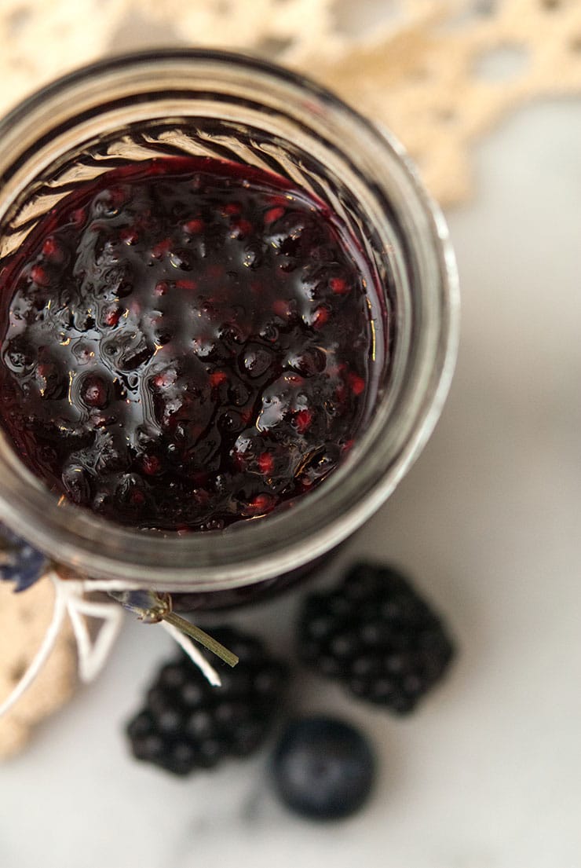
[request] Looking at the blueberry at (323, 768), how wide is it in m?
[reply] 0.015 m
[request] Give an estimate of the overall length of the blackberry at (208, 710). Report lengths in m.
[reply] 0.023 m
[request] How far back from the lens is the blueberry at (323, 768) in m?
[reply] 0.194 m
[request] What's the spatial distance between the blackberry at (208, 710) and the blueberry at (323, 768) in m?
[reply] 0.017 m
